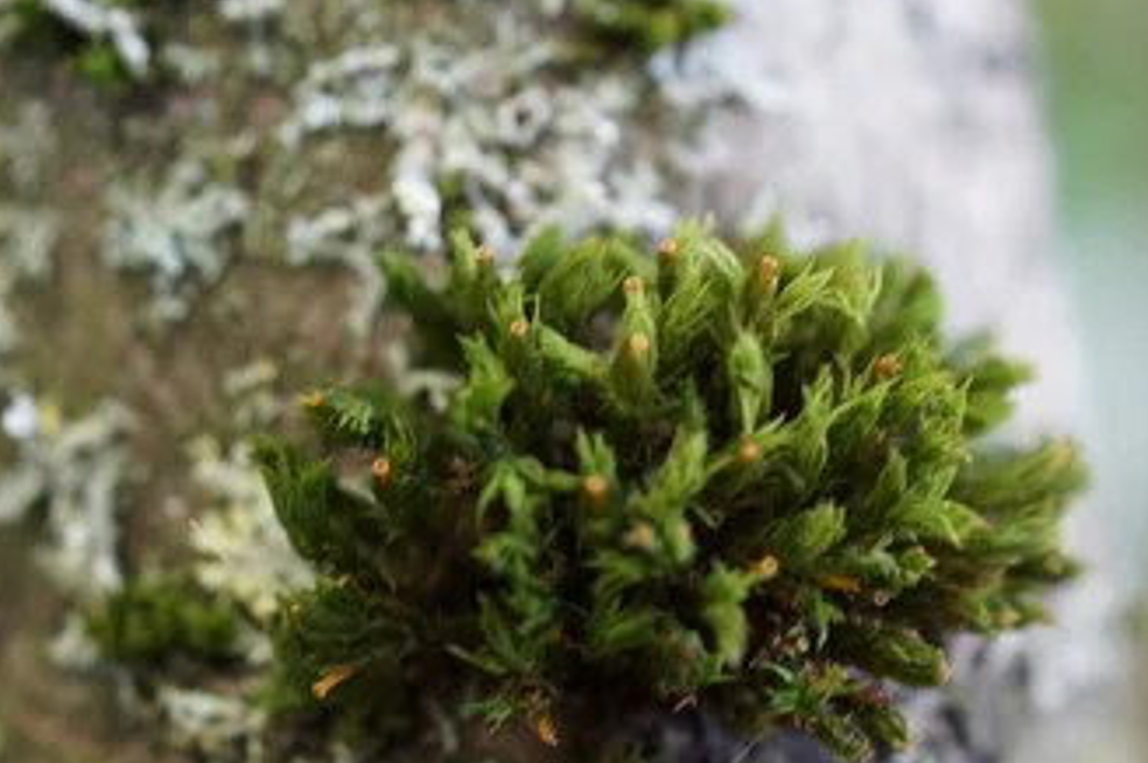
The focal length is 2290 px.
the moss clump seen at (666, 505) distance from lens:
94 millimeters
